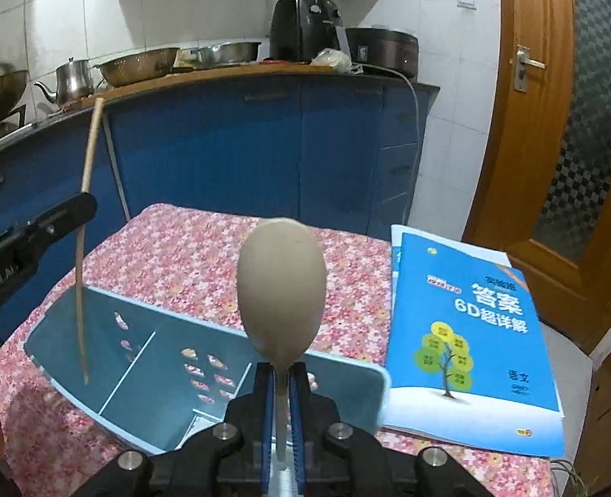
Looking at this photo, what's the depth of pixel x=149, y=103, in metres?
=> 0.48
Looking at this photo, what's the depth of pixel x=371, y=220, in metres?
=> 1.24
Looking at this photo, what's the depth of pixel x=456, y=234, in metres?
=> 1.37
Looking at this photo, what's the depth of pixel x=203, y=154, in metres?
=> 0.62
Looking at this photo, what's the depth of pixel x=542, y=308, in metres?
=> 1.04
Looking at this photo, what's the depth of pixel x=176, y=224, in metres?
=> 0.43
